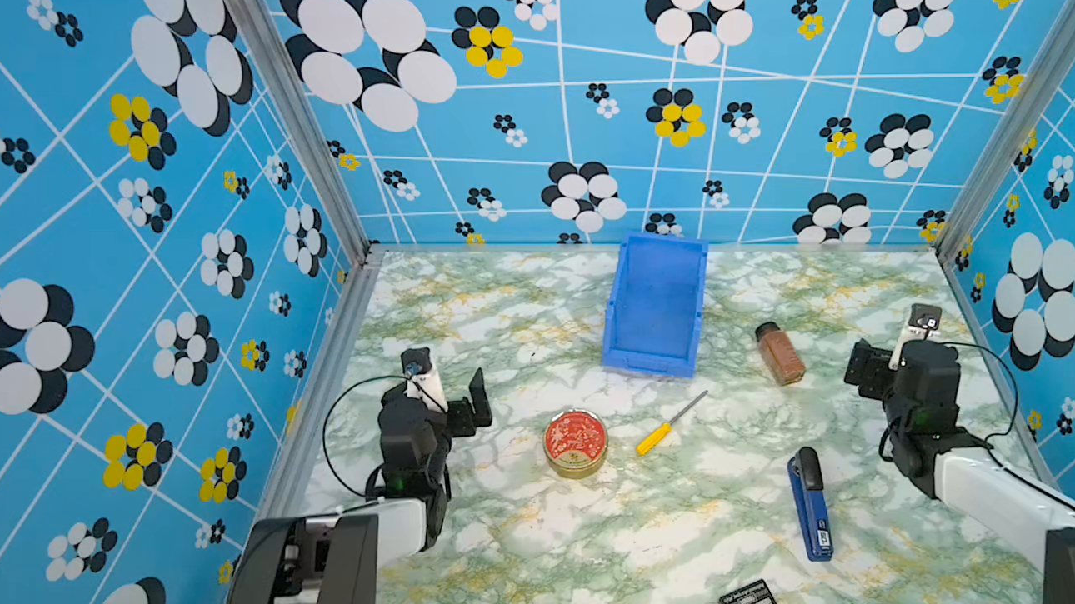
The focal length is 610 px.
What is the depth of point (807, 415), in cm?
100.0
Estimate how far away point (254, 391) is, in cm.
91.8
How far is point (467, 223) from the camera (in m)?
1.23
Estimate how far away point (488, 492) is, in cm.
91.4
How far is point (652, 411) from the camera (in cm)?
99.4
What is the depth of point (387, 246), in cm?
125.1
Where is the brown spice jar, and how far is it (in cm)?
(777, 348), 102.9 cm
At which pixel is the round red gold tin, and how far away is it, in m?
(576, 441), 0.920 m
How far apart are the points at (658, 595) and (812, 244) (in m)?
0.77
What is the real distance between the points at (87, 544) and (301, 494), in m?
0.30
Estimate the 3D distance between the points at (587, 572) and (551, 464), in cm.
16.0
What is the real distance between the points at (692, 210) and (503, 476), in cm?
61.1
